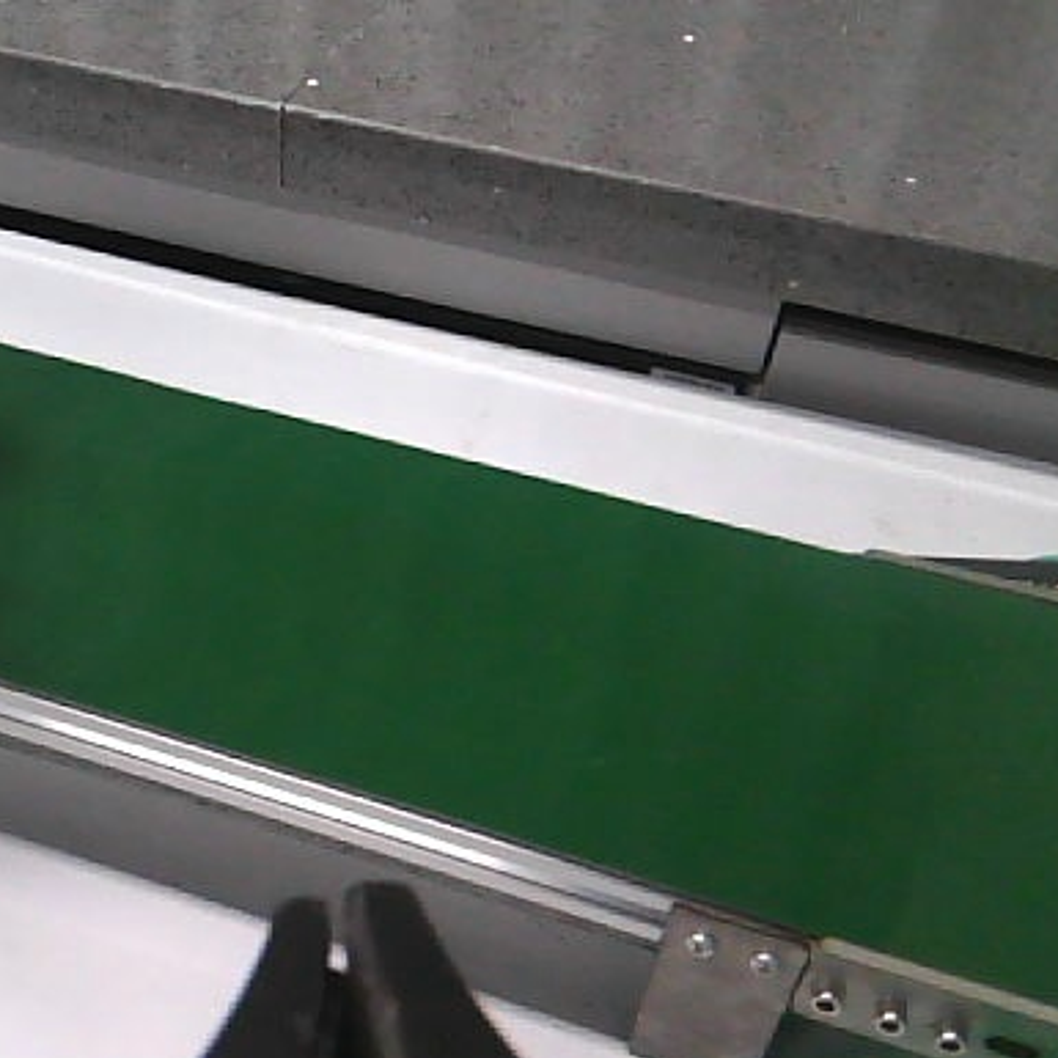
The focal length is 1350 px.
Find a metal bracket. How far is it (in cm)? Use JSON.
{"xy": [729, 974], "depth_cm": 33.7}
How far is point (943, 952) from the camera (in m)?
0.323
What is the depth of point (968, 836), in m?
0.348
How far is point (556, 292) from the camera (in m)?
0.603
